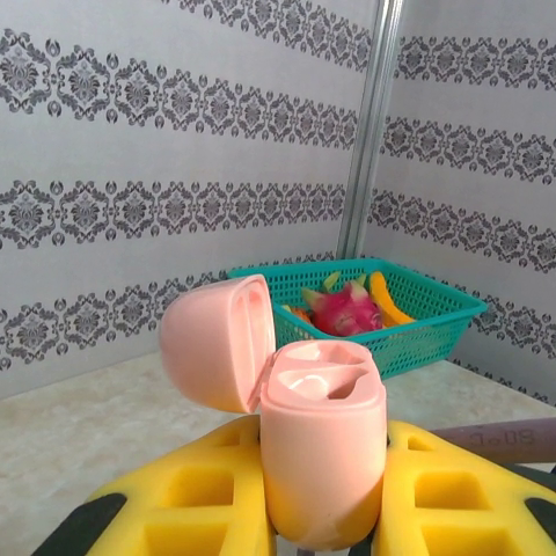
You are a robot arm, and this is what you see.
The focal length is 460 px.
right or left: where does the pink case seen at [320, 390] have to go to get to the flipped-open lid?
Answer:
left
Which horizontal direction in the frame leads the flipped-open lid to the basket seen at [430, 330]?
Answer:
right
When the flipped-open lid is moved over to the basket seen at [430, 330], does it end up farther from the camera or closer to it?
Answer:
farther
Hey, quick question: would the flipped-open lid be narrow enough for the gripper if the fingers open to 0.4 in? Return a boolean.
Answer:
false
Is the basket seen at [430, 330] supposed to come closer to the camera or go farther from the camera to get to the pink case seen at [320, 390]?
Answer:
closer
